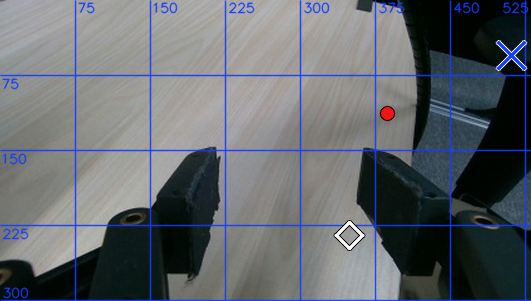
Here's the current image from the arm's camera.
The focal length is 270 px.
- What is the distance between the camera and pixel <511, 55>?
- About 0.242 m
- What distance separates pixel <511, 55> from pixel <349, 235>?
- About 0.227 m
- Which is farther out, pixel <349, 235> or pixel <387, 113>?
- Pixel <387, 113>
